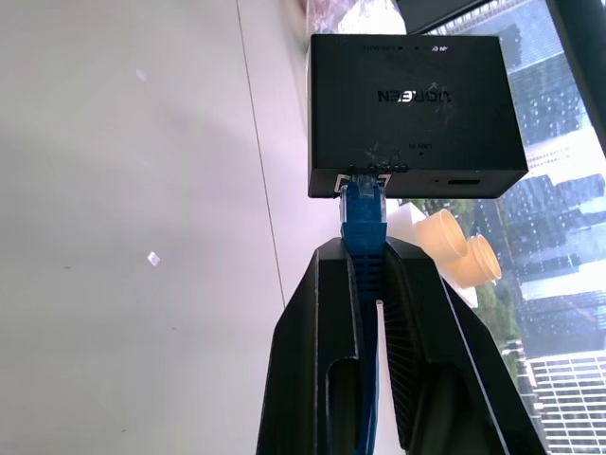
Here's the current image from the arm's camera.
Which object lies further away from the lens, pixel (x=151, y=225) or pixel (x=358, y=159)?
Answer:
Pixel (x=151, y=225).
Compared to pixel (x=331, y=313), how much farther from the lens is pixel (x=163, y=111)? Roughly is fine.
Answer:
0.16 m.
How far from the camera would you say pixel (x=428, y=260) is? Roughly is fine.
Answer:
0.08 m.
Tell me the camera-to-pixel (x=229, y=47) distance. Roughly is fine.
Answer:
0.33 m.
